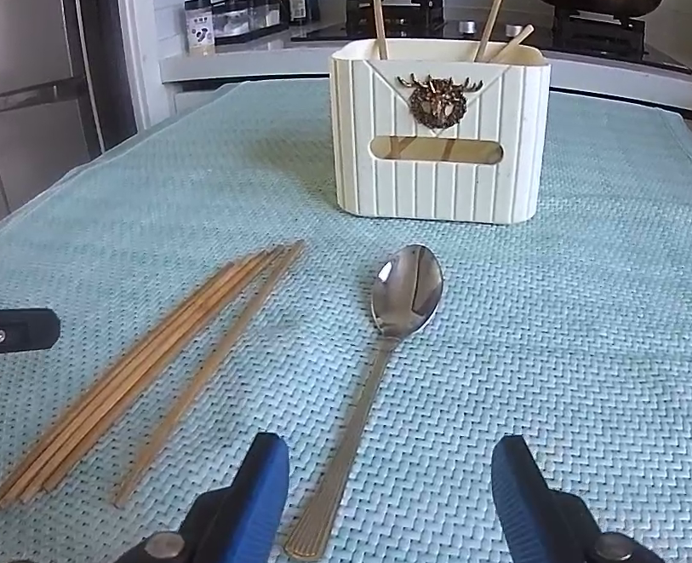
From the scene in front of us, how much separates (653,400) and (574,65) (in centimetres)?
66.3

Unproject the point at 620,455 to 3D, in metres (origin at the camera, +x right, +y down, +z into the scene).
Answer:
(0.123, 0.078, 0.203)

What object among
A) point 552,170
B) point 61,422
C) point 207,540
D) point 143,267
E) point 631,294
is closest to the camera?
point 207,540

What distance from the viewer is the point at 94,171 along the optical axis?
1.867ft

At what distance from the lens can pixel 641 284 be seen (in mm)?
314

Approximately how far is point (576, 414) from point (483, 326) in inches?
3.15

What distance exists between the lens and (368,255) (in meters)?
0.353

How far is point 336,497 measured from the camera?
201mm

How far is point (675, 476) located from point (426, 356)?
0.142 meters

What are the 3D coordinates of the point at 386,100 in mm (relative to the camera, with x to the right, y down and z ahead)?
(27, -128, 354)

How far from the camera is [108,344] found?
0.297 metres

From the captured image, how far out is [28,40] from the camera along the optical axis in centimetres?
93.1

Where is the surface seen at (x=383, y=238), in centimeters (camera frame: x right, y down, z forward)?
(2.7, -3.1, 37.8)

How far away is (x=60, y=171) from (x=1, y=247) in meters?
0.781

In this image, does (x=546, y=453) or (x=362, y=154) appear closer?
(x=546, y=453)

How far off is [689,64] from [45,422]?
1.191m

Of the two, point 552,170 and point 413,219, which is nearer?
point 413,219

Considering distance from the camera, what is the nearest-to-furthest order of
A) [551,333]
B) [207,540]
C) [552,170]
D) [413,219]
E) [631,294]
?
[207,540], [551,333], [631,294], [413,219], [552,170]

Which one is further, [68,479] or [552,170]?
[552,170]

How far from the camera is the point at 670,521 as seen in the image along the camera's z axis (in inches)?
6.65

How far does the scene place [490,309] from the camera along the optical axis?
30.3cm

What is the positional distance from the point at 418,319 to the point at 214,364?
11.4 centimetres

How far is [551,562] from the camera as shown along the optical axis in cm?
6.7
